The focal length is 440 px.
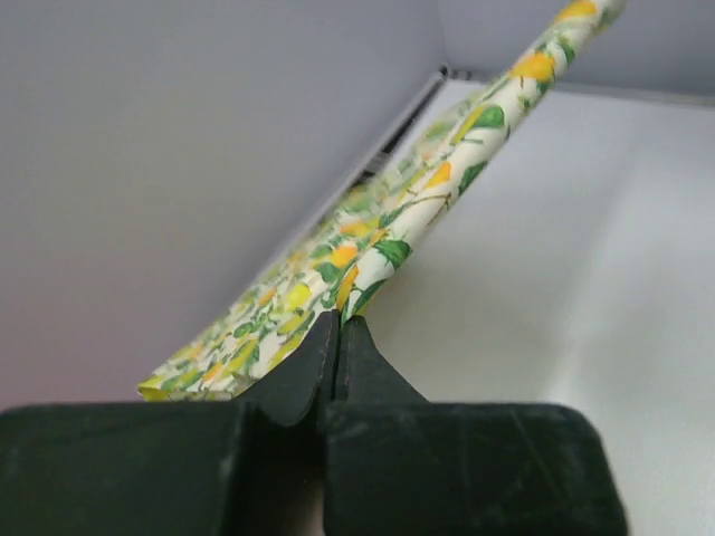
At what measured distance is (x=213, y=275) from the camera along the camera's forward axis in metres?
0.565

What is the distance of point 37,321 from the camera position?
401mm

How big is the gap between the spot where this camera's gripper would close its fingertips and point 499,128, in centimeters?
9.6

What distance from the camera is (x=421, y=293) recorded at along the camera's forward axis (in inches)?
22.68

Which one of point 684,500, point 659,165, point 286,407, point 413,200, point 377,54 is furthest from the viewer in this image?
point 377,54

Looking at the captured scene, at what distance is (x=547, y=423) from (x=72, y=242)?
0.467 metres

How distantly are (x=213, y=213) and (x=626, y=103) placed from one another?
24.20 inches

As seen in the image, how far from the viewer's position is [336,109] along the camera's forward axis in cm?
64.0

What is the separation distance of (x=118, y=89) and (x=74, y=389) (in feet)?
1.007

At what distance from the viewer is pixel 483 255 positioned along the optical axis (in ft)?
1.898

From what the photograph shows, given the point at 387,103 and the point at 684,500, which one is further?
the point at 387,103

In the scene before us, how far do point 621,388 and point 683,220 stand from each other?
0.232 metres

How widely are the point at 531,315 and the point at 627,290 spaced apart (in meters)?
0.110

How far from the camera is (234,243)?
1.880ft

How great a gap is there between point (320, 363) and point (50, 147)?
385 millimetres

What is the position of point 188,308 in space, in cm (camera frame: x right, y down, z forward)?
(-21.7, 4.3, 54.9)

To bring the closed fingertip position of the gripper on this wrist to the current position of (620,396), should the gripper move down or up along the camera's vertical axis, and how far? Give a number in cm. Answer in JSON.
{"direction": "down", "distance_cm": 10.9}

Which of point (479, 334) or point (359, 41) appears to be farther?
point (359, 41)

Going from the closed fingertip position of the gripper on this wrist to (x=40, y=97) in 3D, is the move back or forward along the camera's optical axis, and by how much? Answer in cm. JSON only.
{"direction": "forward", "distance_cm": 19.5}

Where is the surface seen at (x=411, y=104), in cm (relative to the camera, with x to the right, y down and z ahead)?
(9.2, -30.5, 78.2)

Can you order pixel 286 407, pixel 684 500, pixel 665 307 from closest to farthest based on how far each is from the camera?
pixel 286 407, pixel 684 500, pixel 665 307

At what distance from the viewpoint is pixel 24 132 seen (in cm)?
34.3

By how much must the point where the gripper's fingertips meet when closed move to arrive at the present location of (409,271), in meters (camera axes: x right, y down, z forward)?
(0.073, -0.020, 0.449)

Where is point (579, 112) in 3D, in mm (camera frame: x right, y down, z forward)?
(335, -248, 663)

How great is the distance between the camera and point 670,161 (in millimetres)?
571

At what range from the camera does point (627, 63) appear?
65.5 centimetres
